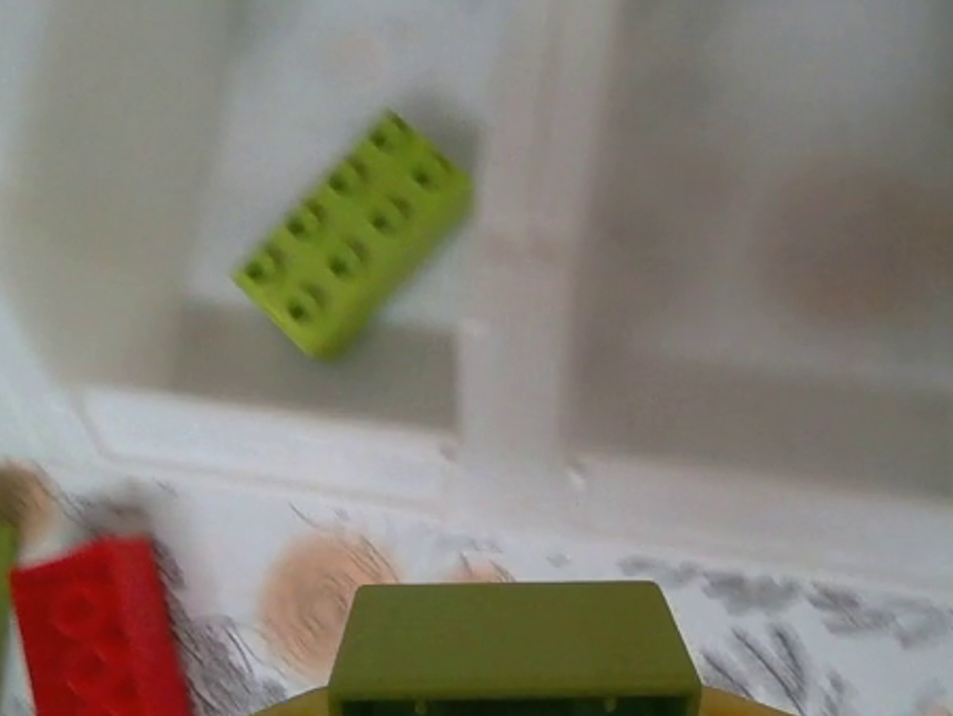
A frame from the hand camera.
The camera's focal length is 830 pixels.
[request] Between the lime brick at (352, 234) and the red brick at (102, 659), which has the smaller pixel column number, counting from the image's left edge: the lime brick at (352, 234) or the red brick at (102, 659)?
(A) the red brick
(B) the lime brick
[reply] A
[request] Which way, right or left, should the view swing so the shot moves off the lime brick at (352, 234) and onto the red brick at (102, 659)?
(A) right
(B) left
[reply] B
[request] To drag a selection box from the center of the red brick at (102, 659) to the center of the lime brick at (352, 234) in top-origin pixel coordinates, would the y displacement be negative or positive?
(A) negative
(B) positive
[reply] A
